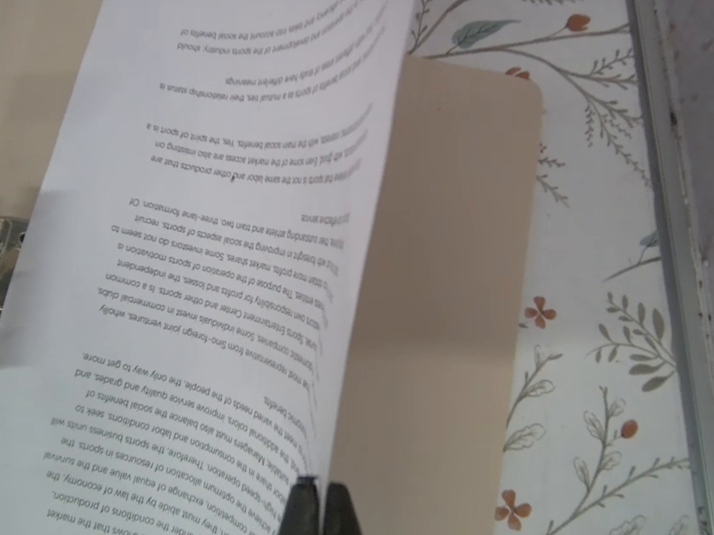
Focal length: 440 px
1. Is it the spot at (558, 11) or the spot at (160, 483) that's farther from the camera?
The spot at (558, 11)
2. Is it the spot at (450, 162) or the spot at (281, 493) that's farther from the camera?
The spot at (450, 162)
3. what is distance of the spot at (563, 424) to the camera
Report lengths in mm.
188 mm
4. What's the z-distance of the spot at (597, 391) from the camera? Report lengths in mm.
191 mm
5. The spot at (459, 375) is less than 120 mm from camera, true?
No
